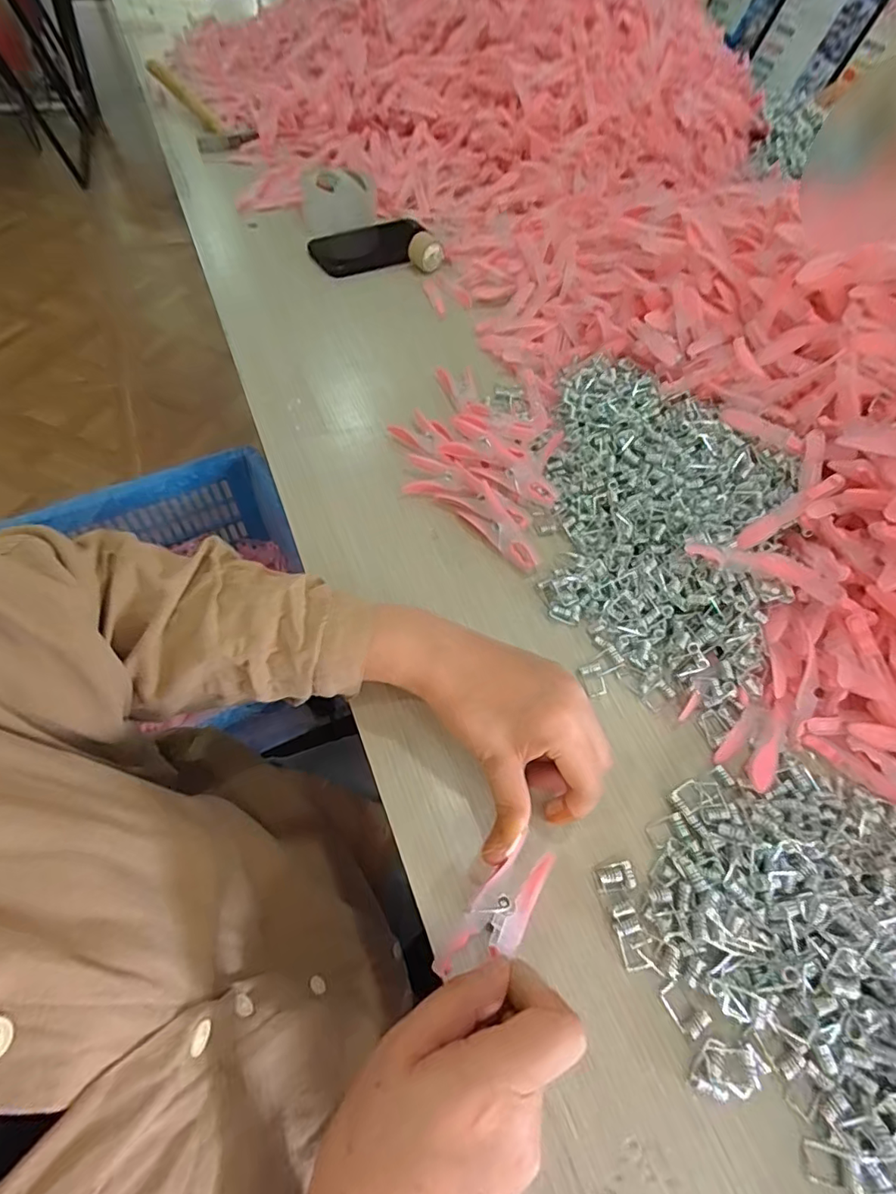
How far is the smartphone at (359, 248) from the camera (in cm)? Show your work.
Edge pixels: (310, 257), (425, 230)
Actual size across the line of sight ~ 14.6 cm
Size in pixels = sqrt((425 - 310)**2 + (257 - 230)**2) = 118 px
Focal length ~ 520 px
Distance from the camera = focal length * actual size / size in pixels = 520 * 14.6 / 118 = 64.3 cm
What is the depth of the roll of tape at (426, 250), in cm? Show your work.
Edge pixels: (425, 230), (425, 274)
Actual size across the line of sight ~ 5.3 cm
Size in pixels = 274 - 230 = 44 px
Distance from the camera = focal length * actual size / size in pixels = 520 * 5.3 / 44 = 62.6 cm
